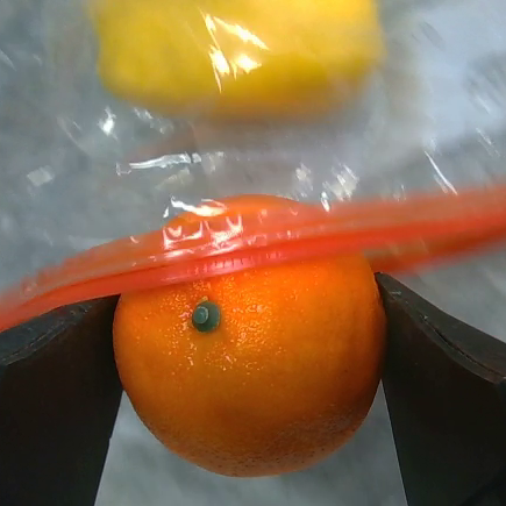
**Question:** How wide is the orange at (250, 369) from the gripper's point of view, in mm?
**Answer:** 65 millimetres

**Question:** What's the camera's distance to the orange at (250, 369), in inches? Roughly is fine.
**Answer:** 4 inches

